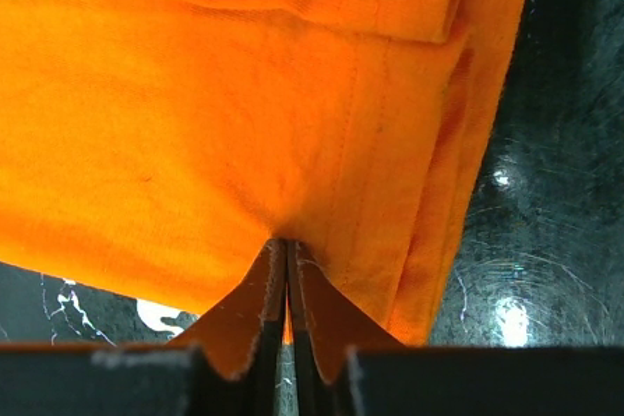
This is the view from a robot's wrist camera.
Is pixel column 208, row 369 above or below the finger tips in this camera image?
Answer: Below
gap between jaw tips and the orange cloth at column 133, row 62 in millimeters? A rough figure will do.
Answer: About 63 millimeters
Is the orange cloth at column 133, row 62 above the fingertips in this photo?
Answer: Yes
